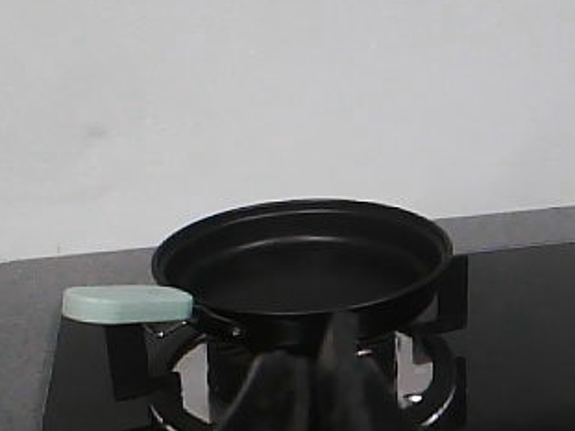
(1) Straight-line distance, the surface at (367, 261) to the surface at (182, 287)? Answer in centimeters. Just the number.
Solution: 12
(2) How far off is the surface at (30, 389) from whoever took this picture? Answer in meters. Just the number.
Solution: 0.55
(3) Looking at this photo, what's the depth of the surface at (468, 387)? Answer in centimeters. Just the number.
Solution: 52
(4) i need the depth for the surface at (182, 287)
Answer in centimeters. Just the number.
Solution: 51
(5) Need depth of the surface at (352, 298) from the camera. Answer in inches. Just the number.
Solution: 21
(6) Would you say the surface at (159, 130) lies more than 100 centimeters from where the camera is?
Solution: No.
